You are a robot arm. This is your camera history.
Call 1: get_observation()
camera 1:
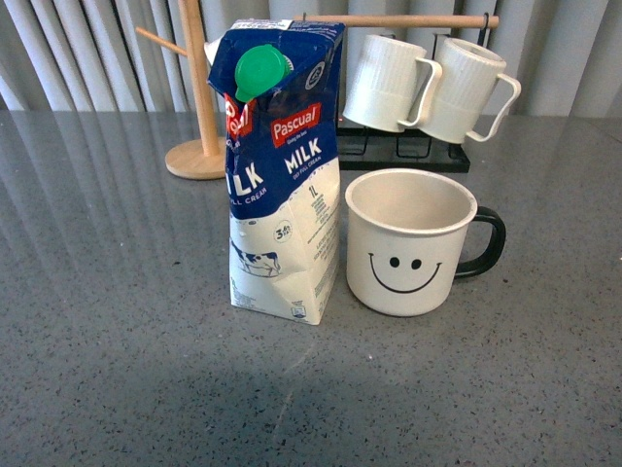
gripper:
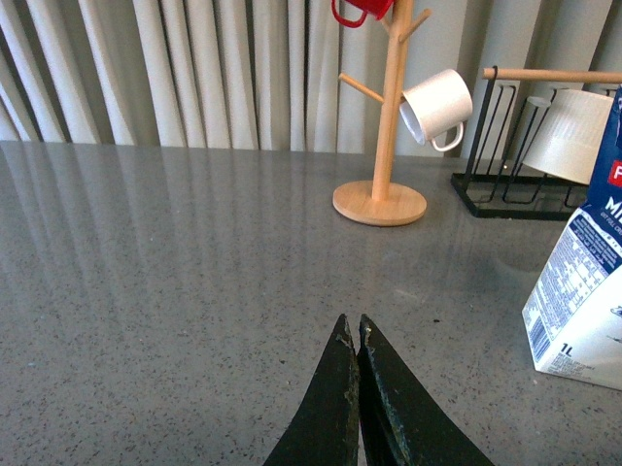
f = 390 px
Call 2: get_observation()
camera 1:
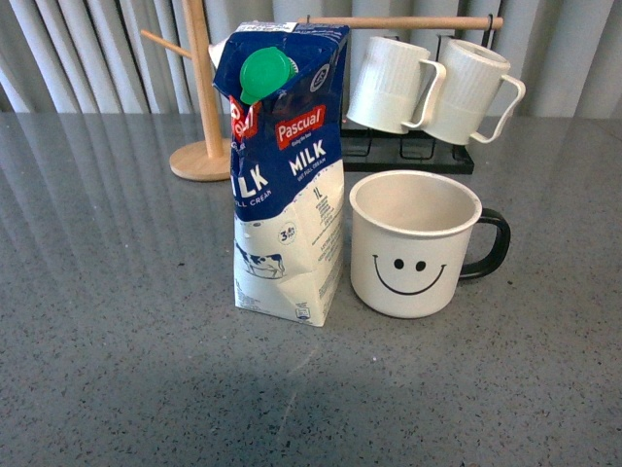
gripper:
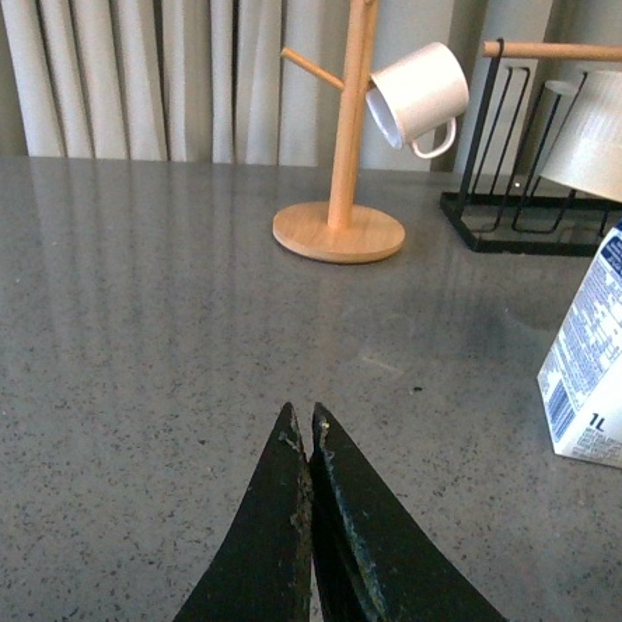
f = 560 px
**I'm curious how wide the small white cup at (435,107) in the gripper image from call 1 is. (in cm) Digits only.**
8.8

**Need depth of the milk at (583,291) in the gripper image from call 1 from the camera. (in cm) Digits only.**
25.9

